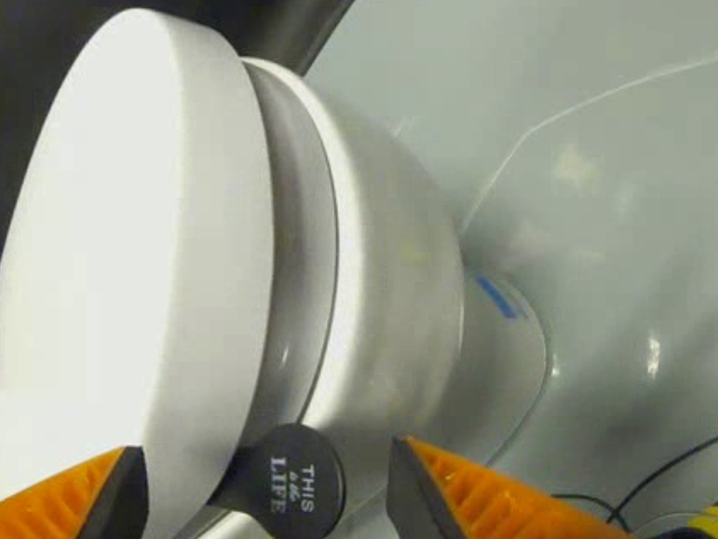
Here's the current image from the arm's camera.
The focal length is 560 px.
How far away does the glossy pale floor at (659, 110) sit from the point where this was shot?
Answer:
0.439 m
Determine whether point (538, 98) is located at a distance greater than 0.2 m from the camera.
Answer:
Yes
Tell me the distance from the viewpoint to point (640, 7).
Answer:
0.456 m
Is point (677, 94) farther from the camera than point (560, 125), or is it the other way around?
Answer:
Point (560, 125)
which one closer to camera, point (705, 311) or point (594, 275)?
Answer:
Point (705, 311)
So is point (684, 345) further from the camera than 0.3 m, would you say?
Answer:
Yes
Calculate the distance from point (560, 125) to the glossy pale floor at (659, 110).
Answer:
0.104 m
